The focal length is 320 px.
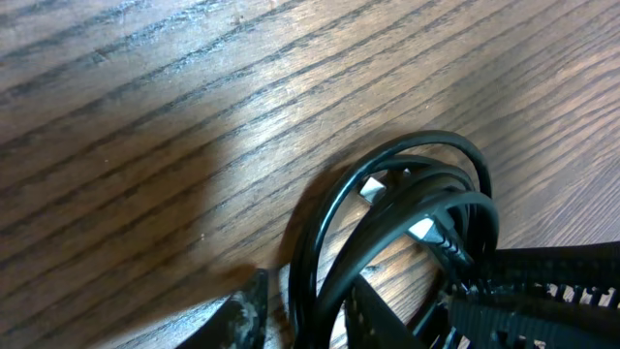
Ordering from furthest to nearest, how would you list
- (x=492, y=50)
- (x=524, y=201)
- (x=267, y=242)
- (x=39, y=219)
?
1. (x=524, y=201)
2. (x=492, y=50)
3. (x=267, y=242)
4. (x=39, y=219)

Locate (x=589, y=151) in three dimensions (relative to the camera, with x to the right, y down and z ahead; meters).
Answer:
(0.162, -0.014, 0.181)

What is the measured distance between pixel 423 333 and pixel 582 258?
6.8 cm

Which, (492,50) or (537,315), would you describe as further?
(492,50)

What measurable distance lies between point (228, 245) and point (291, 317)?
0.109 ft

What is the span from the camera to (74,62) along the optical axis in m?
0.072

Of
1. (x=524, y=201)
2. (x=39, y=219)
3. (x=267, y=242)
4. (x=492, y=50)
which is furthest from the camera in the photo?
(x=524, y=201)

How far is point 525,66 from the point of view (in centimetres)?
14.3

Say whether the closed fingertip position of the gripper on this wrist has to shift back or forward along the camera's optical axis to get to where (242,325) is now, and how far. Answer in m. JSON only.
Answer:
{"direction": "back", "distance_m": 0.032}

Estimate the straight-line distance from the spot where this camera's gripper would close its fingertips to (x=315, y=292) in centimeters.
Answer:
0.9

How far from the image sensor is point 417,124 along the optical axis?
120mm

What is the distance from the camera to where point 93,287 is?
0.081m

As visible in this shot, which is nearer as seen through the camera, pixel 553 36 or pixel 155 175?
pixel 155 175

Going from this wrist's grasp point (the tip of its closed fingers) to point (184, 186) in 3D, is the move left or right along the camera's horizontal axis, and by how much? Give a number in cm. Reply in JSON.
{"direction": "left", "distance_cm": 3.4}

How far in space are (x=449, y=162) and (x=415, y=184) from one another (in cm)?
3.3

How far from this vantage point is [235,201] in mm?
94

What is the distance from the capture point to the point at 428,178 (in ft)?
0.360

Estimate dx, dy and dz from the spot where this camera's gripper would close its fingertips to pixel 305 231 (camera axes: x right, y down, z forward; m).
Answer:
(-0.001, -0.015, 0.008)

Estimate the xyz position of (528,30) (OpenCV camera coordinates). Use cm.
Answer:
(9.7, -6.5, 13.9)

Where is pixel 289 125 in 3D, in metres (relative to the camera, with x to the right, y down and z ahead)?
(-0.007, -0.015, 0.097)

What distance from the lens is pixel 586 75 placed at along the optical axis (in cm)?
16.6

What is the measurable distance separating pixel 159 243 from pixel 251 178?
1.22 inches

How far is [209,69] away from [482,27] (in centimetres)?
11.1

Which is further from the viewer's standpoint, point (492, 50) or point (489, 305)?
point (492, 50)

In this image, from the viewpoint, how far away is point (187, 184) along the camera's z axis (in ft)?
0.286

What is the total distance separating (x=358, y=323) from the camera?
0.244 ft
